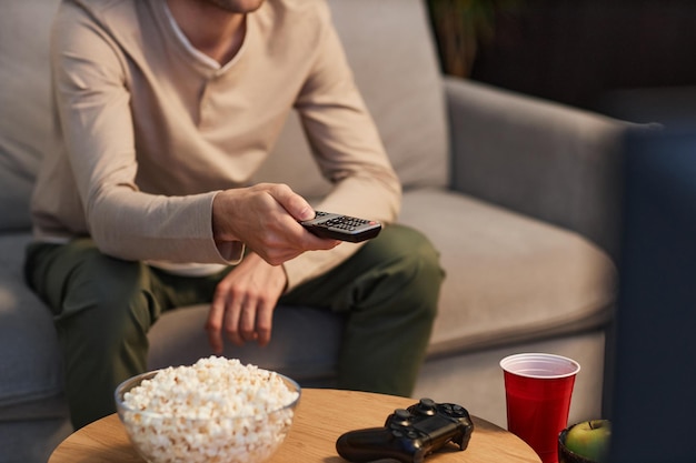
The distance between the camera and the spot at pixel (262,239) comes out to 225 cm.
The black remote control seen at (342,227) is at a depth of 219 cm.
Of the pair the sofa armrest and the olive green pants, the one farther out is the sofa armrest.
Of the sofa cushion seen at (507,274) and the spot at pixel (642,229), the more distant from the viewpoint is the sofa cushion seen at (507,274).
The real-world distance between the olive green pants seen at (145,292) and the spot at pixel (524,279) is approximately 73 cm.
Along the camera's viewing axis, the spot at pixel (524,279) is 290 cm out.
